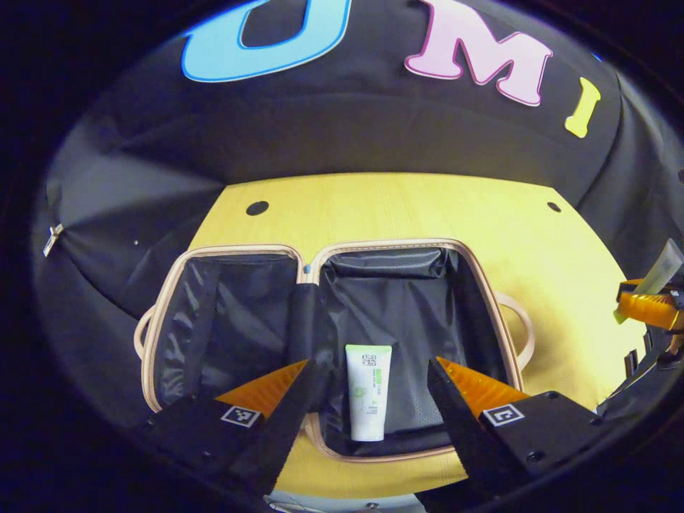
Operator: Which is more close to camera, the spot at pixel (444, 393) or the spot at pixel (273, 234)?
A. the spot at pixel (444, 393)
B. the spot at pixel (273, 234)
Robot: A
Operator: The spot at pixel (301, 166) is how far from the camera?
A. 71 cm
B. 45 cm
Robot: B
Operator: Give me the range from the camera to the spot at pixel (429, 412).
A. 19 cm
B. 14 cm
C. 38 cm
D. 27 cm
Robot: A
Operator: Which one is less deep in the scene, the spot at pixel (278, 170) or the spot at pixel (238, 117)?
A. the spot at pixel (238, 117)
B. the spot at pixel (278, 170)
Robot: A
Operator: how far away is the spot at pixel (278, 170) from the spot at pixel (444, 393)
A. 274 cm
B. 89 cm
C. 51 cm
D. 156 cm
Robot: C
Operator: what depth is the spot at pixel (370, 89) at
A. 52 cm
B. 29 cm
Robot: B
